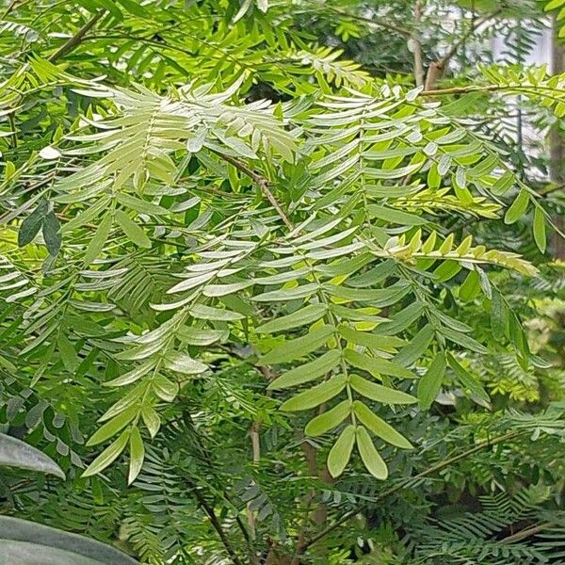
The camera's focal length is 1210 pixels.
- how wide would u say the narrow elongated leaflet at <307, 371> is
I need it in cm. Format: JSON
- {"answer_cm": 0.9}
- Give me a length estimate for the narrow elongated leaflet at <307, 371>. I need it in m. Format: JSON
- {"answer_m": 0.039}
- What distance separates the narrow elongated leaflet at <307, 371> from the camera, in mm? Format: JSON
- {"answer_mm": 606}
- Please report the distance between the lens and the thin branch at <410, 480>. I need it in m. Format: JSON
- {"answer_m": 1.050}
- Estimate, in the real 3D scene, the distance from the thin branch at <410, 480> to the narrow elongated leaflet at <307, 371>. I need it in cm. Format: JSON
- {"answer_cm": 47.1}
